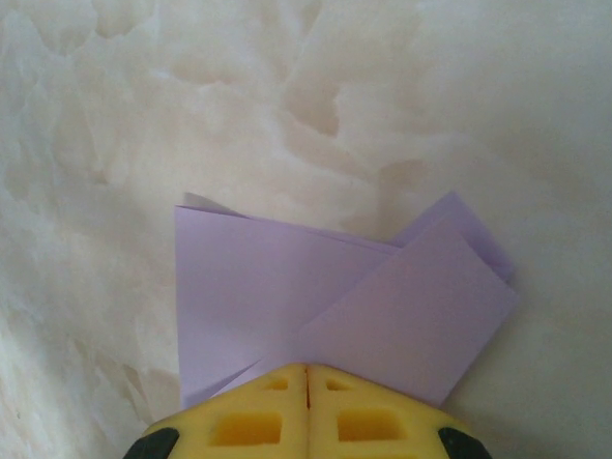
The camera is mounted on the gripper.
Is the point at (175, 175) nearer than 60 millimetres to the camera or not?
A. No
B. Yes
A.
The point at (113, 113) or the point at (94, 401), farther from camera?
A. the point at (94, 401)
B. the point at (113, 113)
A.
The point at (94, 401) is how far from the point at (406, 97)?
A. 170 millimetres
B. 98 millimetres
A.
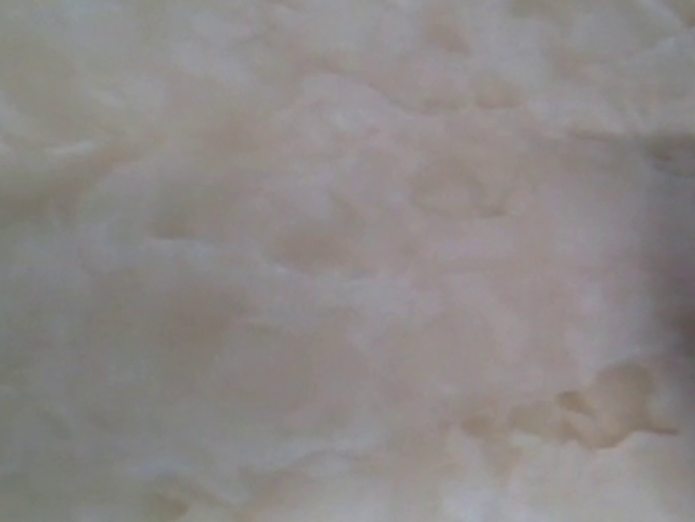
Is the point at (11, 222) nearer than 90 millimetres to the camera or not?
A. Yes
B. No
B.
The point at (144, 512) or the point at (587, 134), farther from camera?
A. the point at (587, 134)
B. the point at (144, 512)
A.
The point at (142, 287) is how far from the point at (11, 222)?
A. 19 millimetres
B. 87 millimetres
C. 40 millimetres
C.
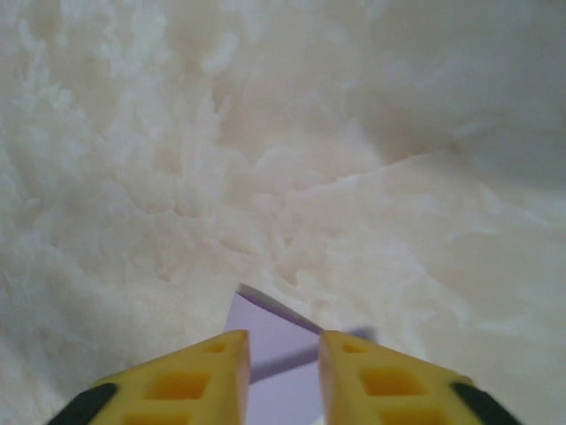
Is the point at (220, 324) nearer than 500 millimetres to the camera or not?
A. No
B. Yes
B.
The point at (323, 208) or the point at (26, 303), farther from camera?
A. the point at (26, 303)
B. the point at (323, 208)
A.
The point at (34, 264) is how far from the point at (220, 324)?
A. 180 millimetres
B. 300 millimetres
A.
